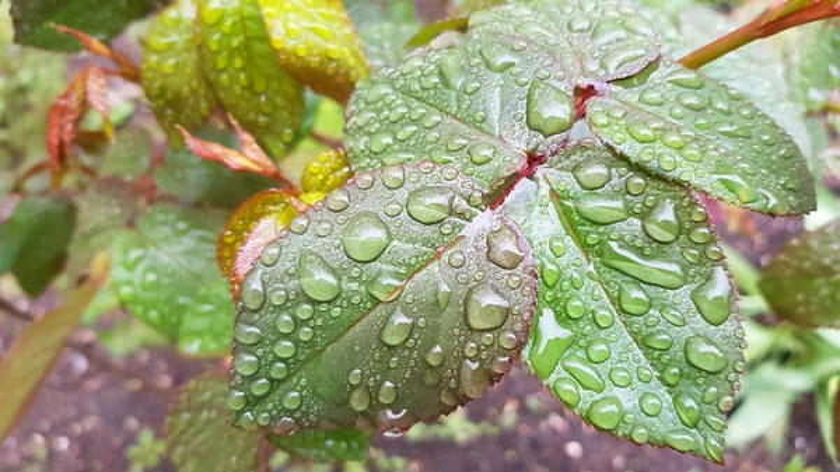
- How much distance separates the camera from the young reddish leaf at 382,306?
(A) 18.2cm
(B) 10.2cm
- (B) 10.2cm
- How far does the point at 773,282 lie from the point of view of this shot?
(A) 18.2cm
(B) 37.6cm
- (A) 18.2cm
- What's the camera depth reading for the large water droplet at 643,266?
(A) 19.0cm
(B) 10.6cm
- (B) 10.6cm
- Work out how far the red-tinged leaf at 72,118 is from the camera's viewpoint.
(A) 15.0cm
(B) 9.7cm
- (A) 15.0cm
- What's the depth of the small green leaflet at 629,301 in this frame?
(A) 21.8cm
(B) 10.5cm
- (B) 10.5cm
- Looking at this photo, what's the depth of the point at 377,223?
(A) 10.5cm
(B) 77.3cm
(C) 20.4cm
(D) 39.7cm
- (A) 10.5cm
